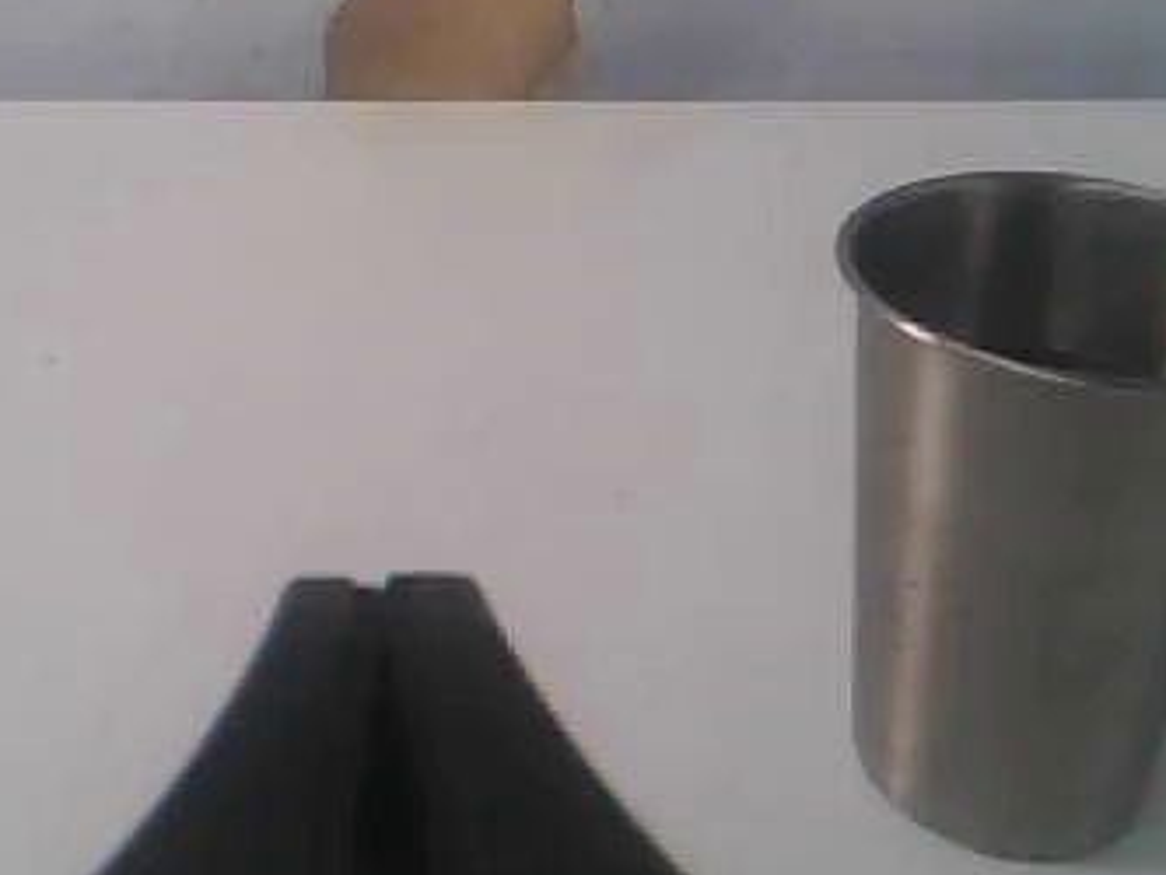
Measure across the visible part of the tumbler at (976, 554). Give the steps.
Physical span ~ 13.9 cm
Edge pixels: (880, 789), (1129, 184)
Span in the image = sqrt((1129 - 880)**2 + (789 - 184)**2) = 654 px
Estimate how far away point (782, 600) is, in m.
0.437
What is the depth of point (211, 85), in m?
0.782
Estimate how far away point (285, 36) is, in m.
0.771
